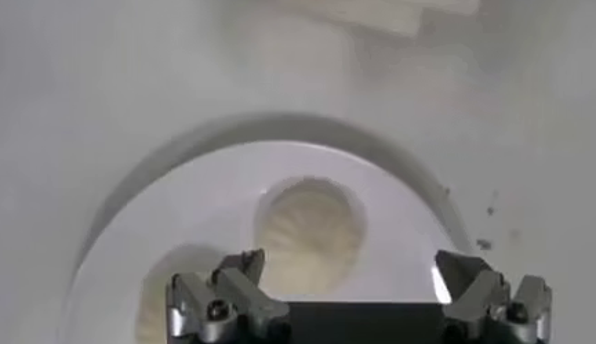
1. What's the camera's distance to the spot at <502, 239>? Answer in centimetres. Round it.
38
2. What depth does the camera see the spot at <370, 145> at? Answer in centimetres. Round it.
36
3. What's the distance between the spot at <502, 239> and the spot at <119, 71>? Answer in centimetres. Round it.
34
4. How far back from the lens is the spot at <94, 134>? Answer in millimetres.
346
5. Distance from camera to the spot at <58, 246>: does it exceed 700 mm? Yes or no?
no
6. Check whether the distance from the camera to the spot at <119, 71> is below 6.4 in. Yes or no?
no
